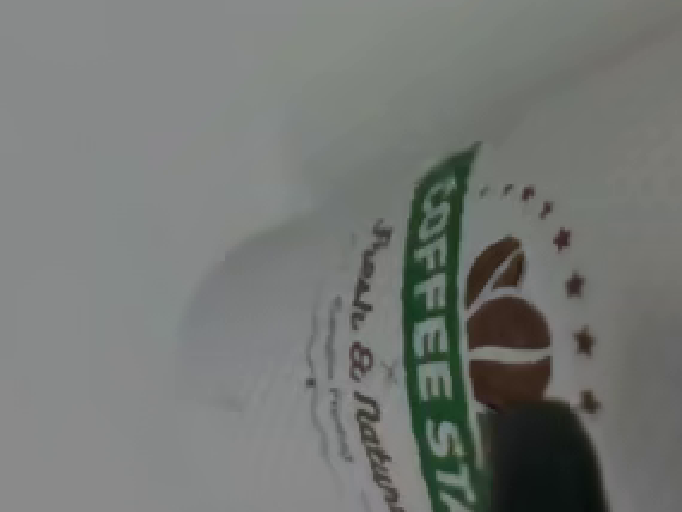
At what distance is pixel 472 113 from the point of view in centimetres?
26.1

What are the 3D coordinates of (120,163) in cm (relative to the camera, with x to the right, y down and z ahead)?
(-4.7, -2.0, 31.3)

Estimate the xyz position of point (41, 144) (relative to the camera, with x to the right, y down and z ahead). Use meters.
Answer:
(-0.067, -0.025, 0.326)

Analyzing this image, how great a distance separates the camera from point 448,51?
0.262m

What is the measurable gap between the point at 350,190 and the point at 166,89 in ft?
0.163

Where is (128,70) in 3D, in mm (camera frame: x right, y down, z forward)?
(-45, -39, 308)

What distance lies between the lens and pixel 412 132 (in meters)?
0.269

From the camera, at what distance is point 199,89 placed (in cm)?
29.7

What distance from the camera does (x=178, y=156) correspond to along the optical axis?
30.3 cm

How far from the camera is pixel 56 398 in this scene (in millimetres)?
335

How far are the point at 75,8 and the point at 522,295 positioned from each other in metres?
0.182

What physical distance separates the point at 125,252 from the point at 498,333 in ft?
0.541

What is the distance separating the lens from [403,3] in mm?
266

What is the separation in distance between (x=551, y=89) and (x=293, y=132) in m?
0.057

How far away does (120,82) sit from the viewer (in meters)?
0.310

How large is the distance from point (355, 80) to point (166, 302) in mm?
69

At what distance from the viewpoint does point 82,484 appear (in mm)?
334

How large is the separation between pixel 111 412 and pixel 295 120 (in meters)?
0.084
